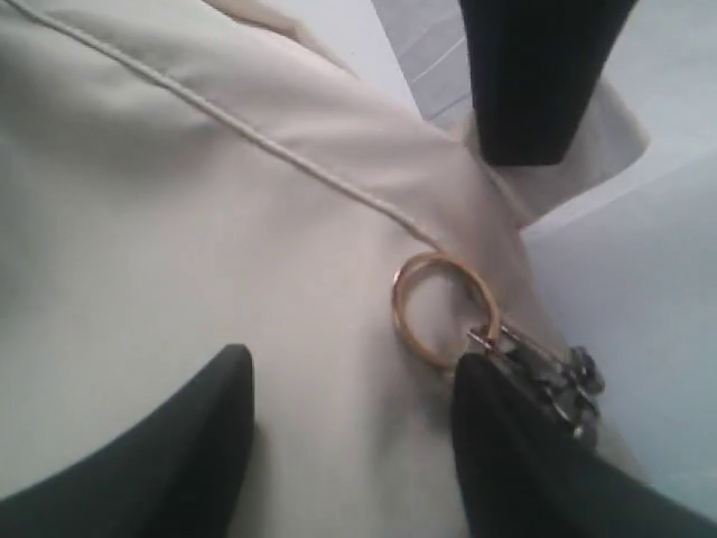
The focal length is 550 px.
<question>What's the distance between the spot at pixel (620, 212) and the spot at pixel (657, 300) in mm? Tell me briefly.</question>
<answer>Close to 81 mm.</answer>
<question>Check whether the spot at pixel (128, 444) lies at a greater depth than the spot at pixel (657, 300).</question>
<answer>no</answer>
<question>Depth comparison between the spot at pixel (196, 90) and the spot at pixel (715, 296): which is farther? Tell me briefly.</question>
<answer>The spot at pixel (715, 296), it's more distant.</answer>
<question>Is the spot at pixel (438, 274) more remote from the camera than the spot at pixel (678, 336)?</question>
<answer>no</answer>
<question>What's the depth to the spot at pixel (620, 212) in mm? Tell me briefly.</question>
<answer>Somewhere near 485 mm.</answer>
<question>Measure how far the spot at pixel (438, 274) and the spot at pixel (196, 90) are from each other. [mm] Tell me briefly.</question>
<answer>I'd say 79 mm.</answer>
